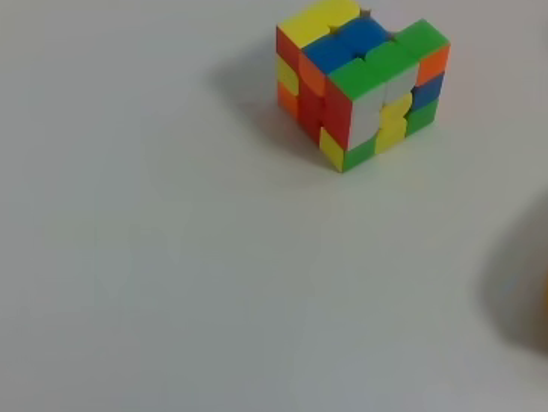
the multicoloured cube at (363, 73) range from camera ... 11.1 in
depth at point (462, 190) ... 12.4 in
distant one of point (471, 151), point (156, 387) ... point (471, 151)
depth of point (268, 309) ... 11.6 in
